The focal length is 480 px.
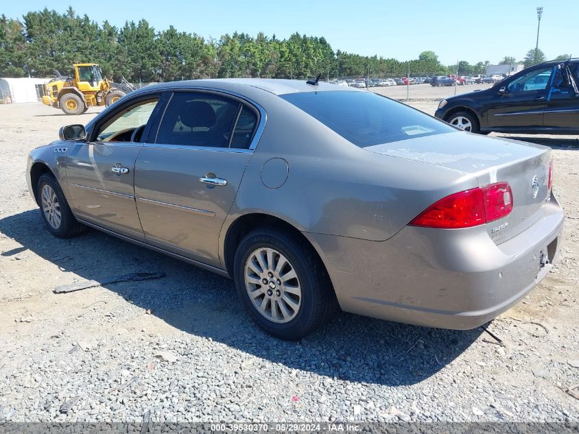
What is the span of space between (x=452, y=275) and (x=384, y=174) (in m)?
0.61

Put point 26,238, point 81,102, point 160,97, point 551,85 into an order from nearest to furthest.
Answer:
point 160,97
point 26,238
point 551,85
point 81,102

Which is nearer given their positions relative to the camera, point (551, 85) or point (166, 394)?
point (166, 394)

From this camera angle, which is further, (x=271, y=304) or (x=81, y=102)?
(x=81, y=102)

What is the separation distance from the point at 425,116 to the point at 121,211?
2647mm

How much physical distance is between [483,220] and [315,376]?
4.13 ft

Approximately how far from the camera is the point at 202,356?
2.95m

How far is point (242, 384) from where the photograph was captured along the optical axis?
2.67 metres

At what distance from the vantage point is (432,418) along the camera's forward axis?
235cm

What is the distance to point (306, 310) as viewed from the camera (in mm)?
2879

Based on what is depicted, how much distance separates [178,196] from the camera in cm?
347

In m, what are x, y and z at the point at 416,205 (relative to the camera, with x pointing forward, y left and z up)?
(2.37, -0.63, 0.06)

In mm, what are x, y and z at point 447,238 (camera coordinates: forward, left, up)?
(2340, -773, -107)

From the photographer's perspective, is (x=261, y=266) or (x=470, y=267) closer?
(x=470, y=267)

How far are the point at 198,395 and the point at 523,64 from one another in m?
73.8

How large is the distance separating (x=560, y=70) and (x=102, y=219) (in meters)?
9.39

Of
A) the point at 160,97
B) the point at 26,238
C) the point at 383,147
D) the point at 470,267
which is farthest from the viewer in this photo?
the point at 26,238

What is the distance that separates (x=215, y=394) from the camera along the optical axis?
2592 millimetres

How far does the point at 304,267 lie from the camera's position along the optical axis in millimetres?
2801

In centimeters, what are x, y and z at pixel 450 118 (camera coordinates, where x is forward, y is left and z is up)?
(1090, -366, 223)

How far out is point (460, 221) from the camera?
234 cm

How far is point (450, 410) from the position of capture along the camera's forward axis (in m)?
2.41

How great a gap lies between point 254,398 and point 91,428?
818mm
